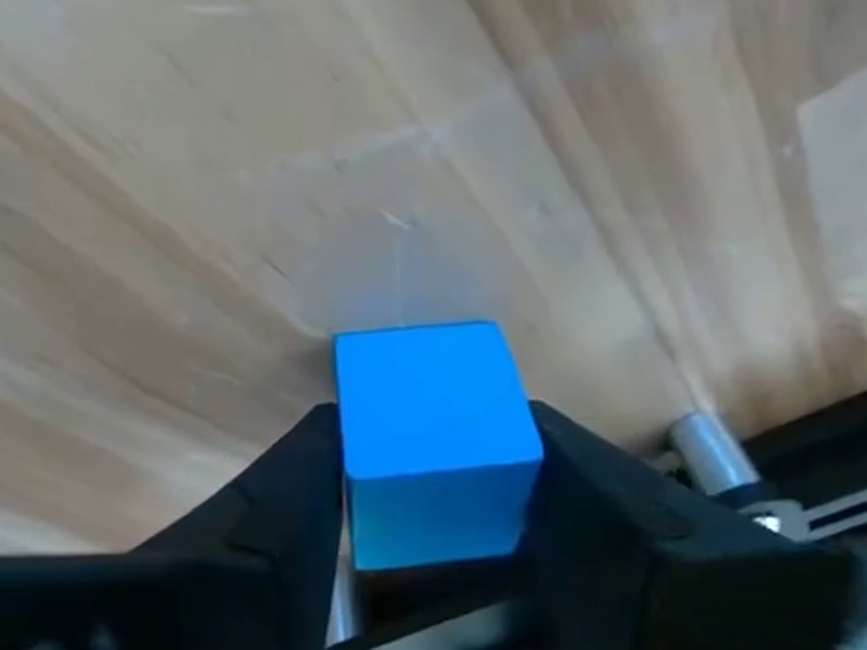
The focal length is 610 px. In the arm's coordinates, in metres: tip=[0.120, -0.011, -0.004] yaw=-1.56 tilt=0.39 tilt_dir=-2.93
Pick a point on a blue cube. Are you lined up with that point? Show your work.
Blue cube: pixel (430, 441)
Going straight down, the gripper lands at: (431, 429)
Offset right in the image ≈ -0.003 m
Offset up in the image ≈ 0.013 m
Image right, in the arm's axes = (cos(yaw), sin(yaw)) = (cos(-1.56), sin(-1.56)) = (0.011, -1.000)
Image up, in the arm's axes = (-sin(yaw), cos(yaw)) = (1.000, 0.011)
Move = offset right × image right + offset up × image up = -0.003 × (0.011, -1.000) + 0.013 × (1.000, 0.011) = (0.013, 0.003) m
New position = tip + move = (0.120, -0.011) + (0.013, 0.003) = (0.133, -0.008) m
Distance to move = √(0.013² + 0.003²) = 0.013 m
Lined up (within 0.02 m)? 0.013 < 0.02, so yes
